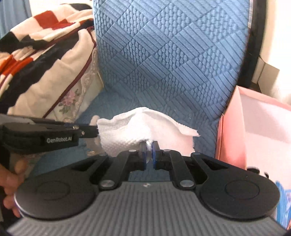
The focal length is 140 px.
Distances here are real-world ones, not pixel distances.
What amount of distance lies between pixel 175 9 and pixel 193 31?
5.8 centimetres

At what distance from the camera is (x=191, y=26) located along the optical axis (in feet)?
0.702

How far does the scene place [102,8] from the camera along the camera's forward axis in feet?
0.779

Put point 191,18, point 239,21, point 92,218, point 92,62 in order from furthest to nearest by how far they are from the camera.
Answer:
1. point 92,62
2. point 191,18
3. point 239,21
4. point 92,218

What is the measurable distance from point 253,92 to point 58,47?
1.485 feet

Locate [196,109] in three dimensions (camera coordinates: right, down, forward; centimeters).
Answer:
(13.0, -2.1, 33.5)

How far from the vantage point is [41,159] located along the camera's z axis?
0.823 feet

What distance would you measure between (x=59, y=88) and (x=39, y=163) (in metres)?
0.191

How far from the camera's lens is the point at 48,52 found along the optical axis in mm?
243

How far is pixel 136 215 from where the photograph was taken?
40 mm

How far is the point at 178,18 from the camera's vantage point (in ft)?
0.702

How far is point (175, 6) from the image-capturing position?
20.0 centimetres

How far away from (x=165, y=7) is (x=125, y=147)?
0.897ft

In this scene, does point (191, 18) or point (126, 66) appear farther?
point (126, 66)

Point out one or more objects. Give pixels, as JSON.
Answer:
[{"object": "pink box", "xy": [236, 127]}]

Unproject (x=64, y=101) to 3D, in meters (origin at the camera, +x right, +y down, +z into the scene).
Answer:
(-0.199, -0.040, 0.293)

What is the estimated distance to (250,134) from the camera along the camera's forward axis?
0.255 metres

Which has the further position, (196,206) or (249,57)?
(249,57)
